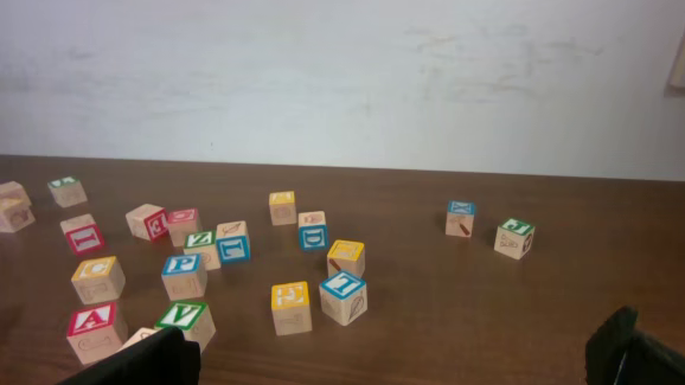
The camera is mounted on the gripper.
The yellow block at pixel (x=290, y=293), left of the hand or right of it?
left
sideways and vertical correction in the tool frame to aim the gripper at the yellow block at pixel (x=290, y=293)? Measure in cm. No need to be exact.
left by 7, down by 13
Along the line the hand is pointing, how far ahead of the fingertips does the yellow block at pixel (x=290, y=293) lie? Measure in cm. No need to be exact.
20
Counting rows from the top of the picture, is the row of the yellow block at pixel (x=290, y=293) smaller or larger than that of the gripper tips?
smaller
